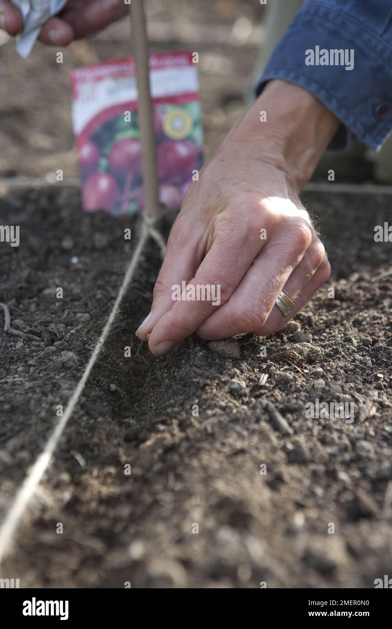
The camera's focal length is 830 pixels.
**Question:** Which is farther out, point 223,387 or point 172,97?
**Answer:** point 172,97

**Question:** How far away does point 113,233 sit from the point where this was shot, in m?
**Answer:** 0.638 metres

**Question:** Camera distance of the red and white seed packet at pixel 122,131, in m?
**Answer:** 0.683 metres

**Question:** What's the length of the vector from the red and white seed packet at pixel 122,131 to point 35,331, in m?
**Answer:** 0.241 metres

